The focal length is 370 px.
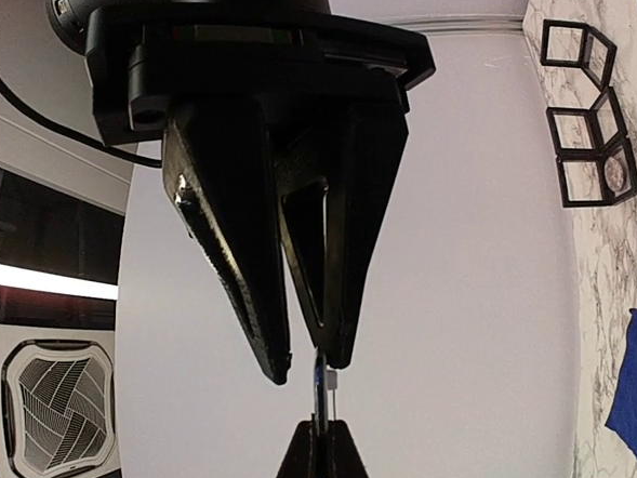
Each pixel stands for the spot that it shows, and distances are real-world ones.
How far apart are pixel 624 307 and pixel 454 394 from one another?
0.31m

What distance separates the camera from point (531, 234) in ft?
1.85

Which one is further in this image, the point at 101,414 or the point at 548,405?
the point at 101,414

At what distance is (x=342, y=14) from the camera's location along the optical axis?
2.285ft

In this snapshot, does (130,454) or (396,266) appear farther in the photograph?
(130,454)

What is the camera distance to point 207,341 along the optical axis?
2.228ft

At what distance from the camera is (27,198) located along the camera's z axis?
5.192ft

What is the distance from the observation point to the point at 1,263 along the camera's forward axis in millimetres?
1316

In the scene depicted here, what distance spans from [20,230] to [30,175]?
366 mm

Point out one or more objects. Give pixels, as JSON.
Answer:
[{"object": "brooch", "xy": [319, 395]}]

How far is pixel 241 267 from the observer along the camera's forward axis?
0.09 m

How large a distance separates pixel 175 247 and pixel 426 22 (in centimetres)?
73.6

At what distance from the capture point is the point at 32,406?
130.0 centimetres

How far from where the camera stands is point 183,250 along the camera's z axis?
0.74m

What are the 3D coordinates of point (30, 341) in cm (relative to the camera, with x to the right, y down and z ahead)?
(-145.1, 50.8, 139.3)

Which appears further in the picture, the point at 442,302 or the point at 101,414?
the point at 101,414

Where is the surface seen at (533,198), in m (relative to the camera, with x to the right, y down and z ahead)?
(0.386, -0.074, 0.575)

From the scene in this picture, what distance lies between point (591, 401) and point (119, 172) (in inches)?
95.07
